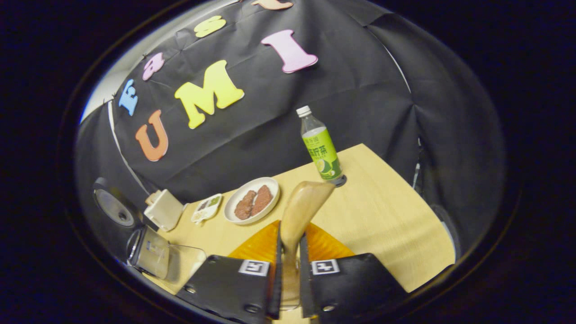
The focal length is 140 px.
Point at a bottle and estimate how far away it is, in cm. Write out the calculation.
Pixel: (320, 148)
Edges: (308, 152), (331, 140)
Span in pixels = sqrt((331 - 308)^2 + (152 - 140)^2) = 26 px
Actual span ≈ 6.3 cm
Distance = focal length * actual span / span in pixels = 140 * 6.3 / 26 = 33.9 cm
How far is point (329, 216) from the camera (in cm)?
28.1
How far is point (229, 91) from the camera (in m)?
0.55
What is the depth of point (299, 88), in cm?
52.9
